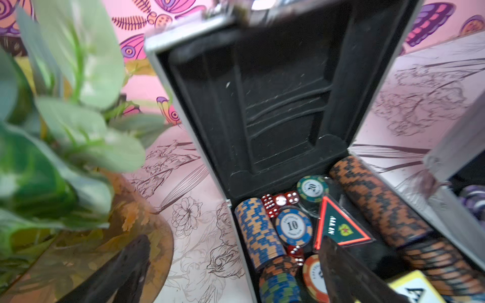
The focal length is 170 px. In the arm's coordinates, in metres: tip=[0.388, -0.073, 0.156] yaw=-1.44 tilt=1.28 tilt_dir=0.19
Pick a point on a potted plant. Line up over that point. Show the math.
Potted plant: pixel (52, 131)
Going straight down, the gripper lands at: (259, 286)
Gap right in the image ≈ -0.052 m
Gap up in the image ≈ 0.016 m
Image right, in the arm's axes = (cos(yaw), sin(yaw)) = (cos(-1.44), sin(-1.44)) = (0.130, -0.991)
Image up, in the arm's axes = (-sin(yaw), cos(yaw)) = (0.991, 0.130)
Move = gap right × image right + gap up × image up = -0.052 × (0.130, -0.991) + 0.016 × (0.991, 0.130) = (0.009, 0.054) m
Target = tip + move = (0.388, -0.073) + (0.009, 0.054) = (0.397, -0.019) m
Length of the move = √(0.009² + 0.054²) = 0.055 m
Lined up before the move (within 0.02 m)? 0.055 ≥ 0.02, so no
